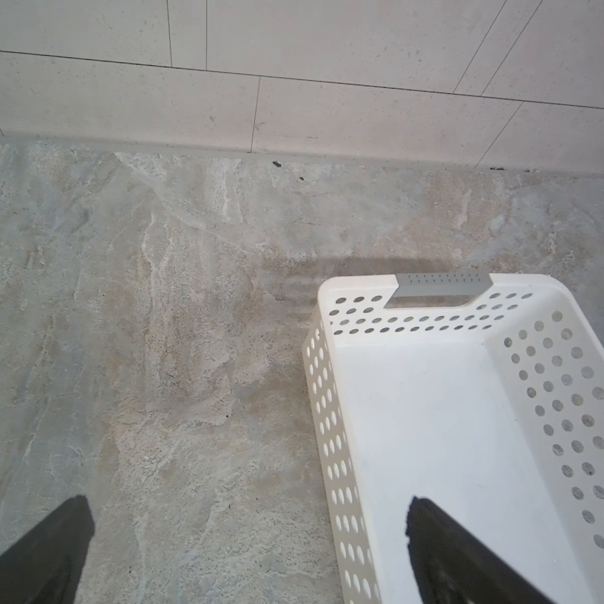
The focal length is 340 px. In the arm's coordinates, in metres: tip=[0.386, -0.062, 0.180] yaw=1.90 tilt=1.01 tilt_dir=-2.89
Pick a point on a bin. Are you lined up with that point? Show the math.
Bin: pixel (324, 313)
Where the gripper would land if lowered straight down: (229, 510)
Error right in the image ≈ 0.057 m
Error up in the image ≈ 0.108 m
Image right, in the arm's axes = (cos(yaw), sin(yaw)) = (cos(1.90), sin(1.90)) = (-0.323, 0.946)
Image up, in the arm's axes = (-sin(yaw), cos(yaw)) = (-0.946, -0.323)
Move = error right × image right + error up × image up = 0.057 × (-0.323, 0.946) + 0.108 × (-0.946, -0.323) = (-0.121, 0.019) m
New position = tip + move = (0.386, -0.062) + (-0.121, 0.019) = (0.265, -0.043) m
Length of the move = √((-0.121)² + 0.019²) = 0.122 m
Lined up (within 0.02 m)? 0.122 ≥ 0.02, so no
